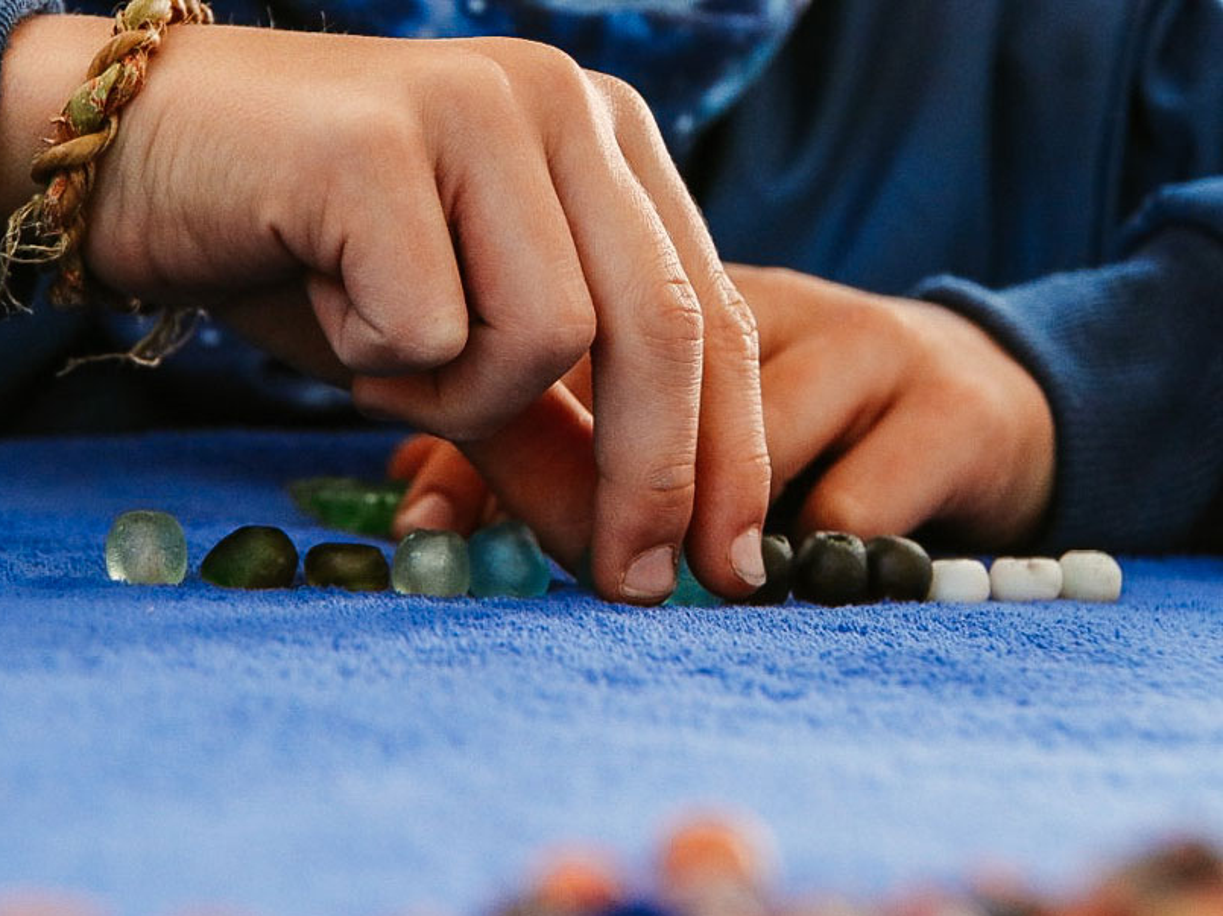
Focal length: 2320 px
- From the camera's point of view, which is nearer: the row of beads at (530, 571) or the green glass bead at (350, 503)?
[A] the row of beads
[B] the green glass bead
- [A]
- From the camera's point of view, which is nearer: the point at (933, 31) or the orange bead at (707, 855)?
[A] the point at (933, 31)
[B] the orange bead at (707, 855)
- [B]
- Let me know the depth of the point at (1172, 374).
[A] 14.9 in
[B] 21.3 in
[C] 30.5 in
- [A]
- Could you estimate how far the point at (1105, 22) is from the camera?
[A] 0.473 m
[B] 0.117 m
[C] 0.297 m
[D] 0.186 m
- [A]
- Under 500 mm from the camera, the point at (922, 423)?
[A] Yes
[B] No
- [A]
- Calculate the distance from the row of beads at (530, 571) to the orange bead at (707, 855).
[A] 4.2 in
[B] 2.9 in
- [A]
